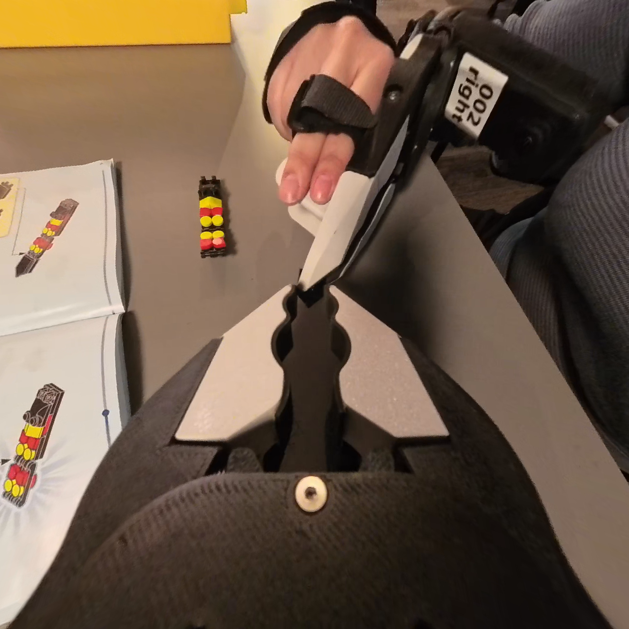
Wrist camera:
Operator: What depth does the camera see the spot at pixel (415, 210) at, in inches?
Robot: 9.3in
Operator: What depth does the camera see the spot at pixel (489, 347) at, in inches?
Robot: 7.5in
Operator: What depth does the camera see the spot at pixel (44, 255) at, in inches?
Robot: 6.7in
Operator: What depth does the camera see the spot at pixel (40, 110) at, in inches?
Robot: 8.9in
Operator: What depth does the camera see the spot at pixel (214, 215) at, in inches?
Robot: 7.7in
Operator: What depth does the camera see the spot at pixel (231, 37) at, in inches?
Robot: 12.0in
